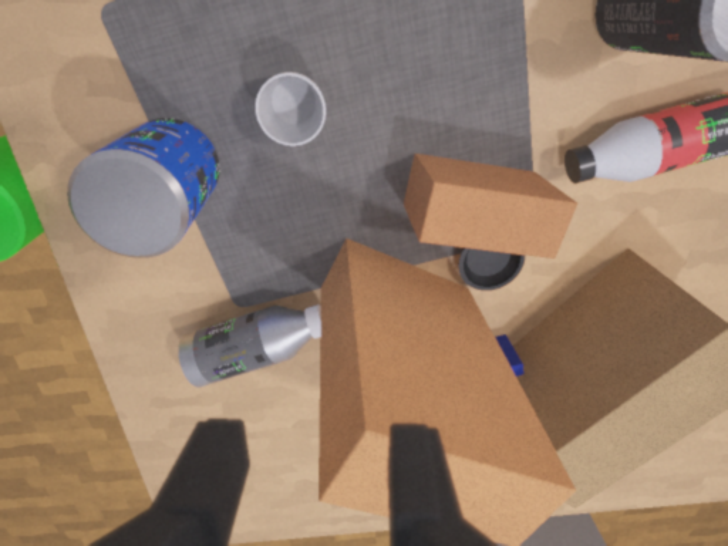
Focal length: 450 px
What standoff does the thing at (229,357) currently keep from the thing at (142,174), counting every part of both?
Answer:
11.4 cm.
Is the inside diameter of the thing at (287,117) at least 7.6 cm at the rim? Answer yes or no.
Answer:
No.
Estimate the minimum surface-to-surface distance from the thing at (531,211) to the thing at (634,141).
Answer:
2.3 cm.
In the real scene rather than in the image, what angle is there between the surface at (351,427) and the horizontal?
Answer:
90°.
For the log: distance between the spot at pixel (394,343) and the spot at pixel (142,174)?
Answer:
19.4 cm.
